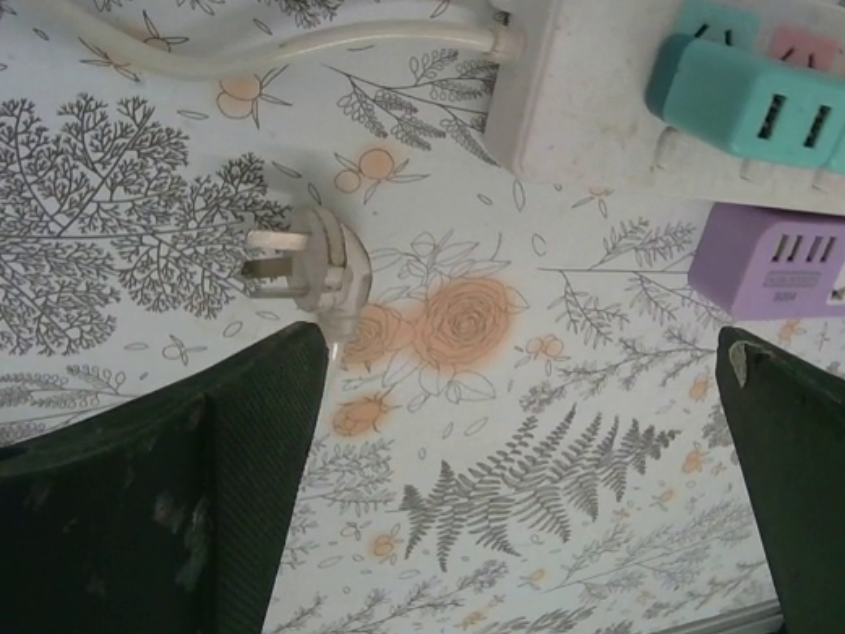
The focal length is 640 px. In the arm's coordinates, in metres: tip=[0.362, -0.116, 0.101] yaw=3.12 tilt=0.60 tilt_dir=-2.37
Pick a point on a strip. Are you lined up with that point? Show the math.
Strip: pixel (568, 46)
Going straight down, the gripper lands at: (407, 208)
Gap right in the picture ≈ 0.044 m
Gap up in the picture ≈ 0.057 m
Picture right, in the arm's axes = (cos(yaw), sin(yaw)) = (cos(3.12), sin(3.12)) = (-1.000, 0.022)
Picture up, in the arm's axes = (-sin(yaw), cos(yaw)) = (-0.022, -1.000)
Move = gap right × picture right + gap up × picture up = 0.044 × (-1.000, 0.022) + 0.057 × (-0.022, -1.000) = (-0.045, -0.056) m
New position = tip + move = (0.362, -0.116) + (-0.045, -0.056) = (0.317, -0.172) m
Length of the move = √((-0.045)² + (-0.056)²) = 0.072 m
Lined up (within 0.02 m)? 0.072 ≥ 0.02, so no
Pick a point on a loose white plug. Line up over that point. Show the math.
Loose white plug: pixel (308, 265)
Going straight down, the gripper lands at: (407, 208)
Gap right in the picture ≈ -0.038 m
Gap up in the picture ≈ -0.005 m
Picture right, in the arm's axes = (cos(yaw), sin(yaw)) = (cos(3.12), sin(3.12)) = (-1.000, 0.022)
Picture up, in the arm's axes = (-sin(yaw), cos(yaw)) = (-0.022, -1.000)
Move = gap right × picture right + gap up × picture up = -0.038 × (-1.000, 0.022) + (-0.005) × (-0.022, -1.000) = (0.038, 0.004) m
New position = tip + move = (0.362, -0.116) + (0.038, 0.004) = (0.400, -0.112) m
Length of the move = √(0.038² + 0.004²) = 0.038 m
Lined up already (within 0.02 m)? 0.038 ≥ 0.02, so no
